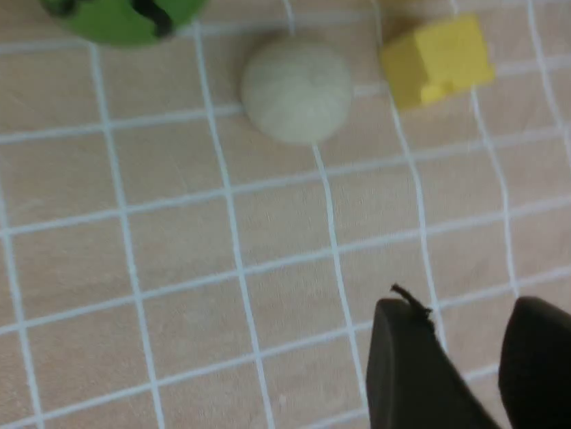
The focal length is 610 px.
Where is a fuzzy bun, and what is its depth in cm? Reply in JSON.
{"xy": [297, 88], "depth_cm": 26.3}
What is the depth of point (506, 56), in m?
0.33
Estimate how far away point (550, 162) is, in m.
0.33
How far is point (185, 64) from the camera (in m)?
0.28
